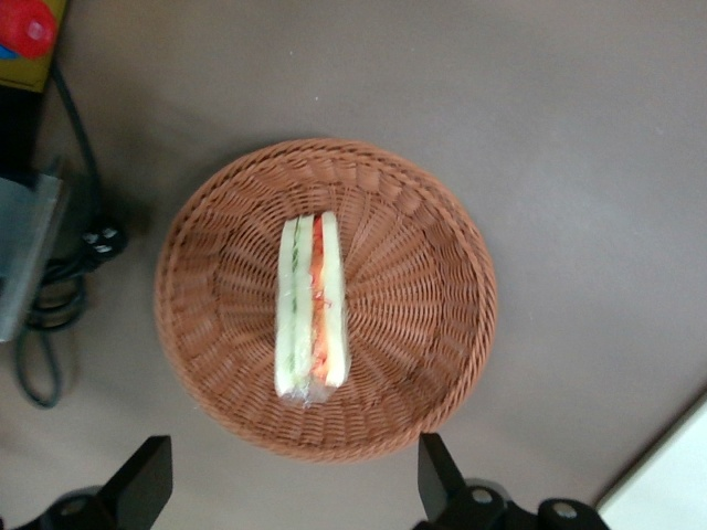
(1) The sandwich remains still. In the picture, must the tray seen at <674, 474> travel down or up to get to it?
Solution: Up.
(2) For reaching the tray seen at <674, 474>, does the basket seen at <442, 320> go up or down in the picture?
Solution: Down.
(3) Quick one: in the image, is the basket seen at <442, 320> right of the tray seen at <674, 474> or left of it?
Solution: Left.
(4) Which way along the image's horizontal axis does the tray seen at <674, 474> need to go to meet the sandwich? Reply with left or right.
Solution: Left.
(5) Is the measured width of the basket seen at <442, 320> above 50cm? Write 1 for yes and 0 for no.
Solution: 0
